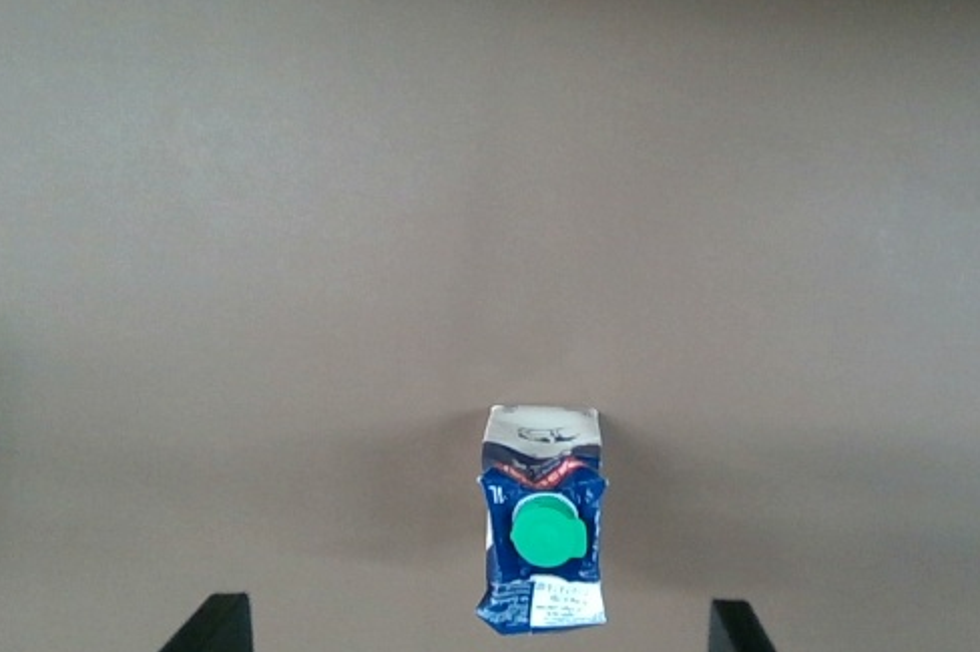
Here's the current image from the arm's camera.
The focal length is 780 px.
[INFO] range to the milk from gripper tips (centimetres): 20.3
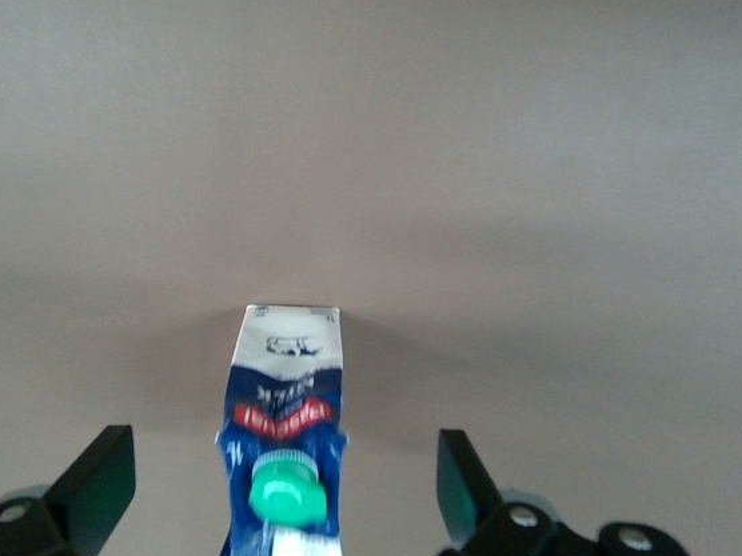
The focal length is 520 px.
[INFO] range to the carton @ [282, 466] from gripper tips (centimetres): 8.1
